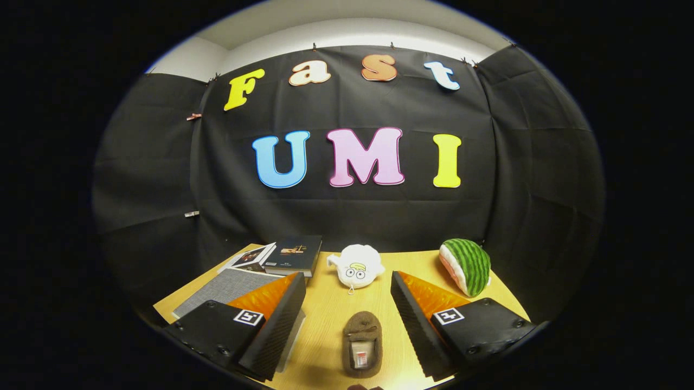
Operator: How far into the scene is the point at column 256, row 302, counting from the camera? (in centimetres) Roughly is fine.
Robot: 8cm
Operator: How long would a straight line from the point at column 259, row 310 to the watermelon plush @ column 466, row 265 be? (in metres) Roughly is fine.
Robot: 0.54m
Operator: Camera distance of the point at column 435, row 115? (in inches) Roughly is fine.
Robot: 28in
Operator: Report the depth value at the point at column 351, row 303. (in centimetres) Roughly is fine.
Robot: 46cm
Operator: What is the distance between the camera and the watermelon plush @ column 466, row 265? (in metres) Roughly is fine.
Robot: 0.41m
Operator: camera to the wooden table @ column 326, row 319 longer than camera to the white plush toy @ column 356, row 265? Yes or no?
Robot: no
